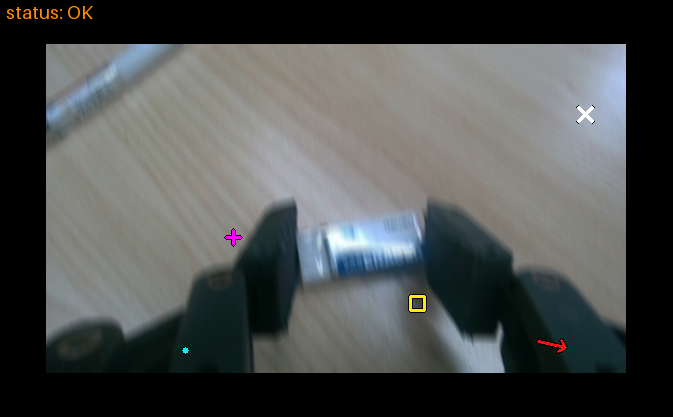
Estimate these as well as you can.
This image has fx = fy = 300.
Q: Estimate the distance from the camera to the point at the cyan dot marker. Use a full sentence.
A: The point at the cyan dot marker appears at a camera distance of 48 mm.
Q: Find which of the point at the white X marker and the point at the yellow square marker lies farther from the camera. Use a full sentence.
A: Between the point at the white X marker and the point at the yellow square marker, the greater distance from the camera belongs to the point at the white X marker.
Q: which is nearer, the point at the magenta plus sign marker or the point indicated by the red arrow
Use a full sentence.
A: Comparing the point at the magenta plus sign marker and the point indicated by the red arrow, the smaller distance from the camera belongs to the point indicated by the red arrow.
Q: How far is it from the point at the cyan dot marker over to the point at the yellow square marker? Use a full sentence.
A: The segment joining the point at the cyan dot marker and the point at the yellow square marker has a length of 78 mm.
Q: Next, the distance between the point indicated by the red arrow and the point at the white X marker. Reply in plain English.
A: Straight-line distance, the point indicated by the red arrow to the point at the white X marker: 138 mm.
